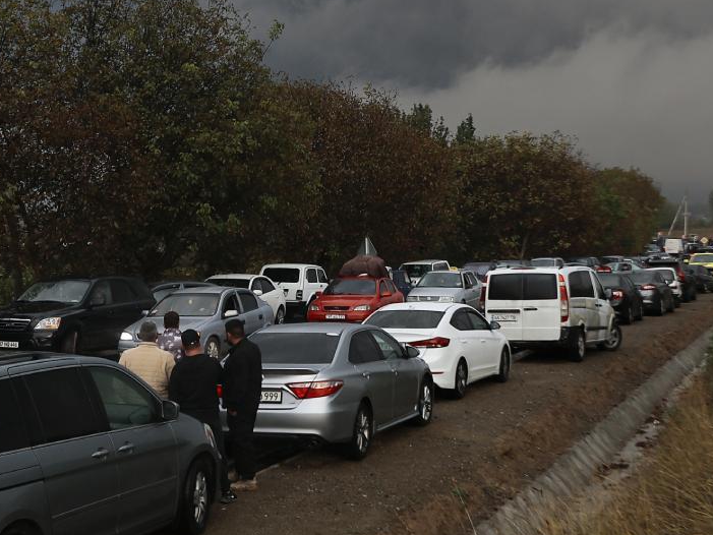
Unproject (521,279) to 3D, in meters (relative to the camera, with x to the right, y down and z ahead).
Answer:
(3.48, 0.25, 20.62)

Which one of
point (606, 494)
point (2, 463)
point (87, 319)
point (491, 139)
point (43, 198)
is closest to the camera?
point (2, 463)

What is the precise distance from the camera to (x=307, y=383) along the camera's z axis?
10.3 metres

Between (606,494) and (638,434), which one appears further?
(638,434)

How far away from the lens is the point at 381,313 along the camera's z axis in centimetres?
1620

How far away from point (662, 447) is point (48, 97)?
1958cm

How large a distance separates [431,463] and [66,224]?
1787 centimetres

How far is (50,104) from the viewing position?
25118mm

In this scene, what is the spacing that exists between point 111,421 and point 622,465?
26.4ft

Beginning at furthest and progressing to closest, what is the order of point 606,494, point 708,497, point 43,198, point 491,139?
point 491,139 > point 43,198 > point 606,494 > point 708,497

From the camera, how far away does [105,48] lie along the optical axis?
28.8 metres

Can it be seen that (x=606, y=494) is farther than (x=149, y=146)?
No

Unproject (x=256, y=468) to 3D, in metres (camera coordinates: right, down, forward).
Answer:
(-1.06, 2.13, 10.26)

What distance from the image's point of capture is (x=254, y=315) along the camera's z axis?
20016 mm

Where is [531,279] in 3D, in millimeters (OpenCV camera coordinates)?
(3675, 244, 20518)

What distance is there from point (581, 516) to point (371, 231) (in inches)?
1505

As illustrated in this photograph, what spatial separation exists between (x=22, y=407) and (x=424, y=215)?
41.4 meters

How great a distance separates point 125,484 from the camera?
269 inches

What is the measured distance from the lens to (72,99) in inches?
1084

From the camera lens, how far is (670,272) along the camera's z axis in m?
38.1

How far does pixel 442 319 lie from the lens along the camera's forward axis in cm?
1553

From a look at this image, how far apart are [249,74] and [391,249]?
59.5 ft

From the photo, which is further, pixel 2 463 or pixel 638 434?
pixel 638 434
